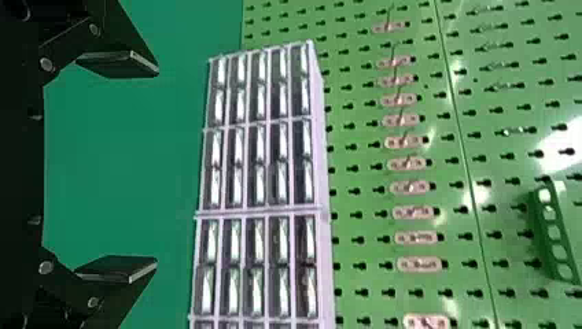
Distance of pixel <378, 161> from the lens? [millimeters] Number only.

633

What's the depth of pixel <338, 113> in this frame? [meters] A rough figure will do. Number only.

0.69

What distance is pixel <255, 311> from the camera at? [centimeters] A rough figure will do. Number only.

45

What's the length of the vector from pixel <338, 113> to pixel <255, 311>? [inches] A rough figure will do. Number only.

18

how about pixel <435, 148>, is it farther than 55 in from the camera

No.

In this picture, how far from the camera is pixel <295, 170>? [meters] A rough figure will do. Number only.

0.51

